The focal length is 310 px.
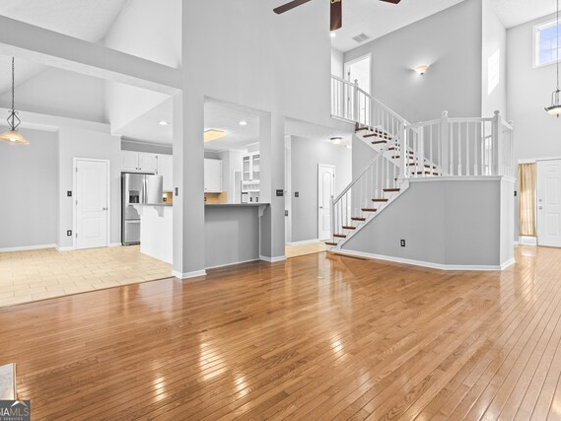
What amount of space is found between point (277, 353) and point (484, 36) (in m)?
7.78

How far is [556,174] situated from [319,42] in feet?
20.7

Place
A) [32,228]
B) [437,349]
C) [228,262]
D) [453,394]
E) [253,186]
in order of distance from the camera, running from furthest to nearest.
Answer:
[253,186] → [32,228] → [228,262] → [437,349] → [453,394]

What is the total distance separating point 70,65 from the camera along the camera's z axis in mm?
3525

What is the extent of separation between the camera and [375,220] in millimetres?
5826

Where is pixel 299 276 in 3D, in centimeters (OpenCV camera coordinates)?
(28, 97, 456)

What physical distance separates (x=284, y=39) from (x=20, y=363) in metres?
5.68

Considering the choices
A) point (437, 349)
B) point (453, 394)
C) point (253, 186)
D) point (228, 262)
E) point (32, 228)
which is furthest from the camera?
point (253, 186)

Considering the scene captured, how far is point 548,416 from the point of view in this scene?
158 centimetres

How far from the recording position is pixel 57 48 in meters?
3.34

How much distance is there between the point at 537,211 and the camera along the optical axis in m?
7.60

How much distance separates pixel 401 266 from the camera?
16.9 feet

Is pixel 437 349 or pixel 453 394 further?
pixel 437 349

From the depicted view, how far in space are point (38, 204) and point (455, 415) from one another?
8.47 meters

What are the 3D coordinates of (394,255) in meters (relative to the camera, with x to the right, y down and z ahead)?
(2.05, 0.81, 5.55)

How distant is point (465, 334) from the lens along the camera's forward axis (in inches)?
101

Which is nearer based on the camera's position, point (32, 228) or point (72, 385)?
point (72, 385)

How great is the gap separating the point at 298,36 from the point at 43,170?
6.29 meters

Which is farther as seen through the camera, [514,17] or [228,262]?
[514,17]

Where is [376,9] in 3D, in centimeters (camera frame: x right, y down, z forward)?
(222, -466, 717)

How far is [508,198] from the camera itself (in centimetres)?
521

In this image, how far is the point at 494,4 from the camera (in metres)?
6.88

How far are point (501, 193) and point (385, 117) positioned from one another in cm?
377
